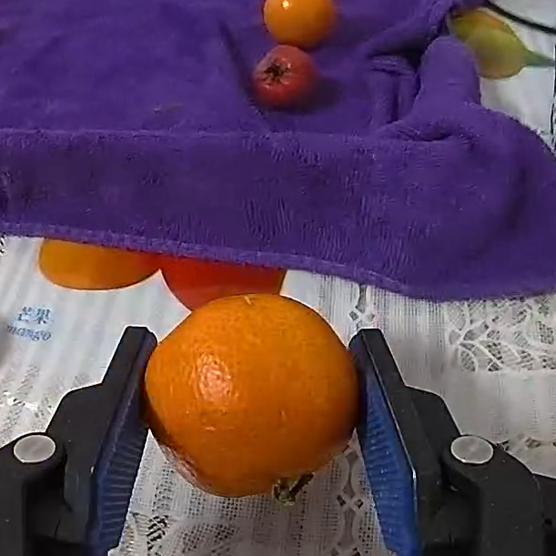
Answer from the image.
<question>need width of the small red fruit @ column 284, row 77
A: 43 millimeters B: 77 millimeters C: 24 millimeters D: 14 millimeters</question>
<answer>C</answer>
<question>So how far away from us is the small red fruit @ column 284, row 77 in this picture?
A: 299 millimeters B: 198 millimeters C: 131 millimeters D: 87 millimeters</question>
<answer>B</answer>
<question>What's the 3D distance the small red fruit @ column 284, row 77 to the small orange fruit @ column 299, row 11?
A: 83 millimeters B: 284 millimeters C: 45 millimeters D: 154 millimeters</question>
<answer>C</answer>
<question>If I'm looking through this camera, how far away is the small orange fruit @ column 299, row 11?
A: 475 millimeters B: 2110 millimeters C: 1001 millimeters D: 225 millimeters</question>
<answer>D</answer>
